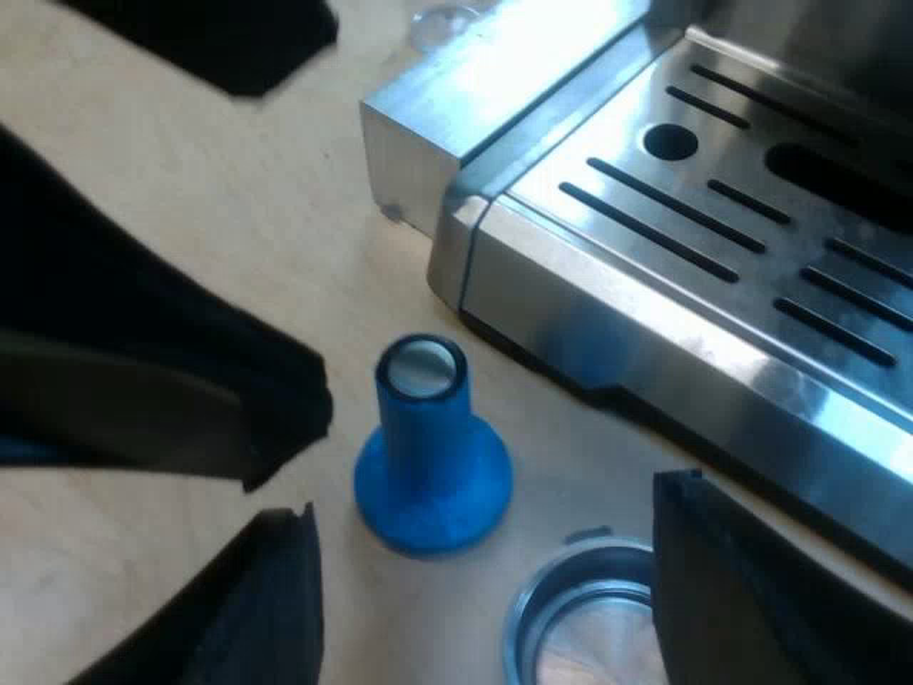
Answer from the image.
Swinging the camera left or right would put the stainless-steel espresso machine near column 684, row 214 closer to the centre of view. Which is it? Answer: Right.
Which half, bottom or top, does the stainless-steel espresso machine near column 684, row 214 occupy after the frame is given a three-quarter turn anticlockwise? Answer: Bottom.
